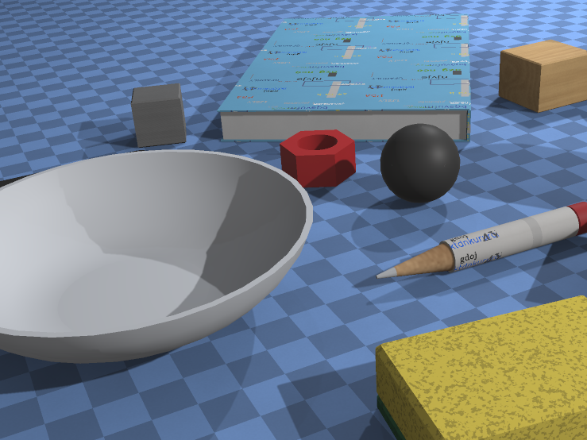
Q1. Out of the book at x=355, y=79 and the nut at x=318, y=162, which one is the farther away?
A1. The book

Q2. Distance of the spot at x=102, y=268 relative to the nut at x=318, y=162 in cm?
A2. 13.9 cm

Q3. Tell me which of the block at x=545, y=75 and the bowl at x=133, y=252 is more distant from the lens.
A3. The block

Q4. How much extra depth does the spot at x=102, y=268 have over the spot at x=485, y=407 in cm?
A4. 14.6 cm

